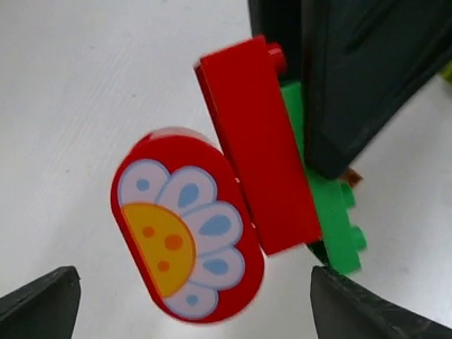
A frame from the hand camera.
Query: If the wrist camera were rolled a full turn about its viewing axis before the shot, which side of the green brick at [335, 217] would the red brick at [261, 156] appear on, left or right?
Result: left
Query: If you cut the photo vertically between the red brick at [261, 156] and the green brick at [335, 217], would the green brick at [335, 217] be on the left-hand piece?
Result: no
